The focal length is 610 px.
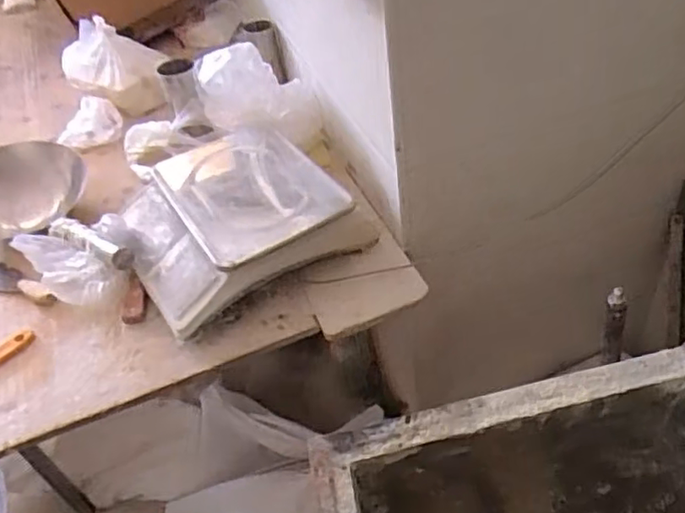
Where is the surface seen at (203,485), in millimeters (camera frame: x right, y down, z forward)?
(-303, 513, 1436)

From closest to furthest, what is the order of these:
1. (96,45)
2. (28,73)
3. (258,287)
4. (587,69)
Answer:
1. (258,287)
2. (587,69)
3. (96,45)
4. (28,73)

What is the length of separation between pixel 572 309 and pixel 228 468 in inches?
33.63

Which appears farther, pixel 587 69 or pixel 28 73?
pixel 28 73

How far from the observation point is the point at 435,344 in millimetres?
1466

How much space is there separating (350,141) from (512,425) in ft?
2.130

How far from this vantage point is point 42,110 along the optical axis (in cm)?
148.4

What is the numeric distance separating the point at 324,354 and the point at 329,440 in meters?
0.939

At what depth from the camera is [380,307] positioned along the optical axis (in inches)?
35.63

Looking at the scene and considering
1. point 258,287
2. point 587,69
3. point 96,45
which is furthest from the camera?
point 96,45

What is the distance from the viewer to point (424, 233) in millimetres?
1030

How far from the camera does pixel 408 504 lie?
2.492ft

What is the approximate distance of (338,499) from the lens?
0.627 meters

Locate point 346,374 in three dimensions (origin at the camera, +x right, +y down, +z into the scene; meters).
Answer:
(0.015, 0.304, 1.599)

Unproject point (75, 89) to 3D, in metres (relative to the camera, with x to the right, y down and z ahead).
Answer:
(-0.592, -0.377, 1.471)

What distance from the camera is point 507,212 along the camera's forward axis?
1.006 m

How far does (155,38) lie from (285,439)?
1073mm

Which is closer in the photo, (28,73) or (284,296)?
(284,296)

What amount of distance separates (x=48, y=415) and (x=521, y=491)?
0.631 m

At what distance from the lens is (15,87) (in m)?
1.597

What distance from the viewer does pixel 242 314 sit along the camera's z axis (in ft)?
3.026

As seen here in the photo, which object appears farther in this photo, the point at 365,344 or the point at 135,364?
the point at 365,344

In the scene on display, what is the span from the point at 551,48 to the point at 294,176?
0.499 metres
